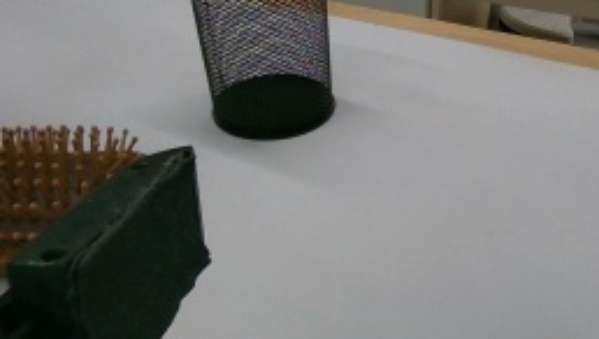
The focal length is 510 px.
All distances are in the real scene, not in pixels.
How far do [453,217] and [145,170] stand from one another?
191 millimetres

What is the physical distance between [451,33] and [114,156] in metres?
0.371

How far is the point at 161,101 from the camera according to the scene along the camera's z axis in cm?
37.6

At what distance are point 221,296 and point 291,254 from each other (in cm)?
3.6

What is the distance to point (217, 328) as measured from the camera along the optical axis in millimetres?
210

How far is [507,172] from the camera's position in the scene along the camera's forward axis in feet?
0.897

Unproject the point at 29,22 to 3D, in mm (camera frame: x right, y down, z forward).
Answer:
(-266, -148, 536)

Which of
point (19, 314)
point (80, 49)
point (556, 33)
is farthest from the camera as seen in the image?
point (556, 33)

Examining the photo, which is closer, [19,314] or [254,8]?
[19,314]

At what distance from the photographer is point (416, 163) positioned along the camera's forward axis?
28.8 cm

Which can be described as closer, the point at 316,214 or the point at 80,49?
the point at 316,214

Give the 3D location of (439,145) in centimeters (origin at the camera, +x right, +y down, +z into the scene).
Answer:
(8.7, -1.5, 30.2)

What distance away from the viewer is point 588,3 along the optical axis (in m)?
1.242

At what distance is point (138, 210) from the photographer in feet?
0.256

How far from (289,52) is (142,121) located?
0.119 m

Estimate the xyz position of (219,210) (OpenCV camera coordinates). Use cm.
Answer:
(-4.0, 2.0, 27.1)

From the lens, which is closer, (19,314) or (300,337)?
(19,314)

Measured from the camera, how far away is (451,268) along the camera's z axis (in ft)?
0.727

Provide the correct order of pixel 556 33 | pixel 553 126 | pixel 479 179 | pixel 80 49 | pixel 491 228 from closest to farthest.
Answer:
1. pixel 491 228
2. pixel 479 179
3. pixel 553 126
4. pixel 80 49
5. pixel 556 33

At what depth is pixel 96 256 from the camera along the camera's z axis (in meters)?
0.068

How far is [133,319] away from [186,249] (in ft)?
0.060

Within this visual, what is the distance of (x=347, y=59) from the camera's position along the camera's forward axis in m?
0.415

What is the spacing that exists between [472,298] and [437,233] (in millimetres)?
41
